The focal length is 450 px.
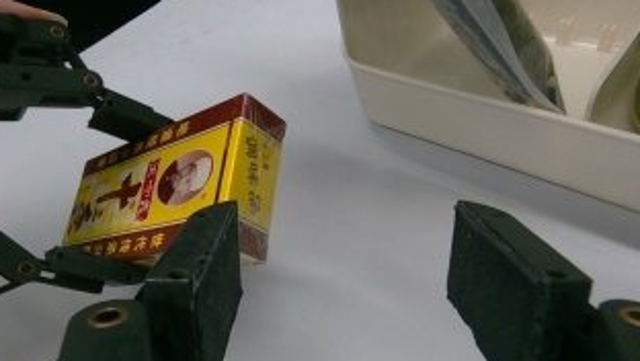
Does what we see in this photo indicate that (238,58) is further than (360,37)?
Yes

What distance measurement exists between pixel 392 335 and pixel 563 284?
0.442 ft

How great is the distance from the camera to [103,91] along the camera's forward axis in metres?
0.19

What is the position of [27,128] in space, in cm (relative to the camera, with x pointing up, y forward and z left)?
(4.7, 39.2, 26.1)

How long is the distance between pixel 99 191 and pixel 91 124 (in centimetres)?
3.1

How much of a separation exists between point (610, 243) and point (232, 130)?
0.17 m

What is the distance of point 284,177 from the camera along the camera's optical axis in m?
0.28

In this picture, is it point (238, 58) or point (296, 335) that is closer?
point (296, 335)

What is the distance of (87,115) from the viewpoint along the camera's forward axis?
0.38 meters

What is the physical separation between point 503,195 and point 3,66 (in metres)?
0.23

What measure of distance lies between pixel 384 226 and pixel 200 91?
215 mm

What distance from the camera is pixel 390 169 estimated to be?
0.26m

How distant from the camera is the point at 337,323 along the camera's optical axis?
0.656 ft

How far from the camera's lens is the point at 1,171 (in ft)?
1.16

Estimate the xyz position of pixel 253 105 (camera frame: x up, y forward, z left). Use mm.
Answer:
(27, 163, 24)

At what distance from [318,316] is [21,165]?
292 millimetres

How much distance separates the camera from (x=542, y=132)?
200 millimetres

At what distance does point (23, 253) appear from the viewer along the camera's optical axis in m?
0.15

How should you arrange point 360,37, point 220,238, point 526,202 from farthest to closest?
point 360,37 → point 526,202 → point 220,238

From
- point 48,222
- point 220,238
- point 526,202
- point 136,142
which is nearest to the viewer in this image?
point 220,238

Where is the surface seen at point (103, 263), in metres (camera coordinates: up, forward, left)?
(-0.032, 0.169, 0.084)

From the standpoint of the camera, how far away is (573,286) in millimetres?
66

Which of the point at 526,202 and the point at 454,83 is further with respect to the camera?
the point at 454,83
